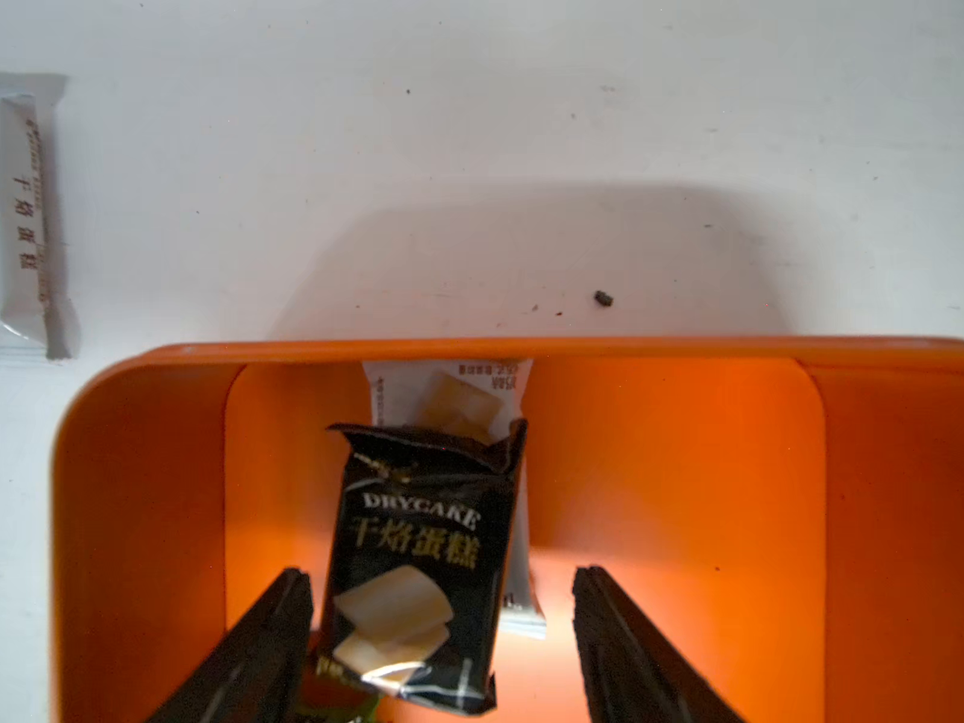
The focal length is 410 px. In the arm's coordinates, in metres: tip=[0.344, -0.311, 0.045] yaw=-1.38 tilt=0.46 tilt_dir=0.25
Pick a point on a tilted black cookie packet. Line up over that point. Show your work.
Tilted black cookie packet: at (422, 551)
Where the gripper would land: (444, 583)
Error right in the picture ≈ -0.005 m
Error up in the picture ≈ 0.006 m
Picture right, in the arm's axes = (cos(yaw), sin(yaw)) = (cos(-1.38), sin(-1.38)) = (0.190, -0.982)
Picture up, in the arm's axes = (-sin(yaw), cos(yaw)) = (0.982, 0.190)
Move = error right * picture right + error up * picture up = -0.005 * (0.190, -0.982) + 0.006 * (0.982, 0.190) = (0.005, 0.006) m
Target = tip + move = (0.344, -0.311) + (0.005, 0.006) = (0.349, -0.305) m
Length of the move = sqrt(0.005^2 + 0.006^2) = 0.008 m
Already lined up (within 0.02 m)? 0.008 < 0.02, so yes
